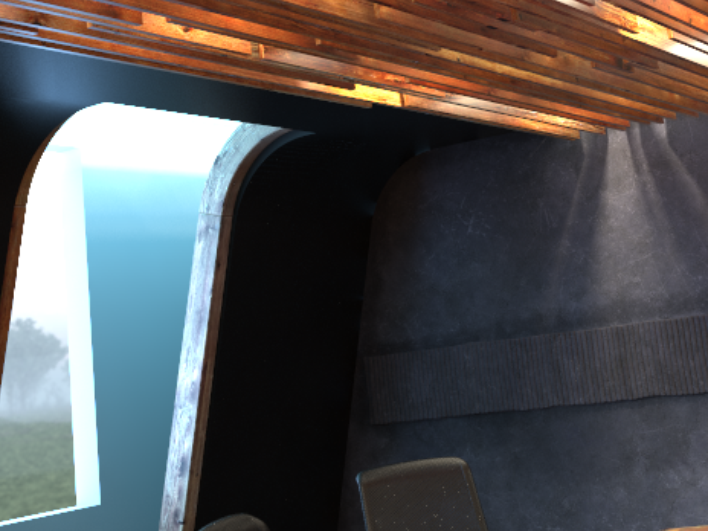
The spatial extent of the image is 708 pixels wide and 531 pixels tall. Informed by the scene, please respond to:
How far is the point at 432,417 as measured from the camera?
9230 millimetres

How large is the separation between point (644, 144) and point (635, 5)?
3226 mm

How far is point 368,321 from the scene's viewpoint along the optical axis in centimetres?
953

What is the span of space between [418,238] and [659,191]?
1768 millimetres

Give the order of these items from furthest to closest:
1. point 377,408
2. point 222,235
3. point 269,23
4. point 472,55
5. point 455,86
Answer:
point 377,408, point 222,235, point 455,86, point 472,55, point 269,23

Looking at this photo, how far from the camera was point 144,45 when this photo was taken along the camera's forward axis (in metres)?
4.97

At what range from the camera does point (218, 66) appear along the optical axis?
556 centimetres

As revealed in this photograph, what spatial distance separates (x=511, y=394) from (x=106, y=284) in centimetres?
273

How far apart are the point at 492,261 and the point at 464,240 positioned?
0.25 metres

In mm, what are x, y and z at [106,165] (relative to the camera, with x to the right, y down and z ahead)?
(-1663, -671, 9091)

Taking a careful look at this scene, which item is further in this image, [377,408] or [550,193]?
[377,408]

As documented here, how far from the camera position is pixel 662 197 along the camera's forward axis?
834cm

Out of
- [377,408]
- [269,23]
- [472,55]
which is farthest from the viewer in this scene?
[377,408]

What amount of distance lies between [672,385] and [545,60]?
2929 mm

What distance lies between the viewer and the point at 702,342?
8208 millimetres

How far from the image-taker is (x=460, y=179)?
360 inches

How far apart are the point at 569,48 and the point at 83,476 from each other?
4562mm

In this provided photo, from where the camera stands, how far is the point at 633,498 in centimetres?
849

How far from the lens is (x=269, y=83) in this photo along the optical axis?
19.3ft

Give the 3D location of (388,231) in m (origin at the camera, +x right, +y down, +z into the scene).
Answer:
(0.24, -0.24, 9.45)

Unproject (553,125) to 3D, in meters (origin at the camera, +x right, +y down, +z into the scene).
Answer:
(1.22, -0.84, 8.16)

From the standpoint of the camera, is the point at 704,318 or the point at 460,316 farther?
the point at 460,316

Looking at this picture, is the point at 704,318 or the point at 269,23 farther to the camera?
the point at 704,318
